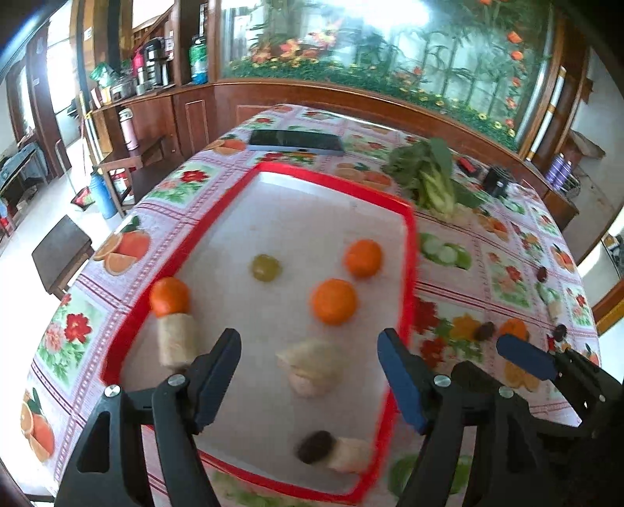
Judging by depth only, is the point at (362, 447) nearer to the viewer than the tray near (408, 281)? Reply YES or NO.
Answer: YES
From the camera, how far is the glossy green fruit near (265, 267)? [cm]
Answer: 19.9
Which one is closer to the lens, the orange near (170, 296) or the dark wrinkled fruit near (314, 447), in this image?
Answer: dark wrinkled fruit
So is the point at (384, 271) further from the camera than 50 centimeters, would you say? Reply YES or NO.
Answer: NO
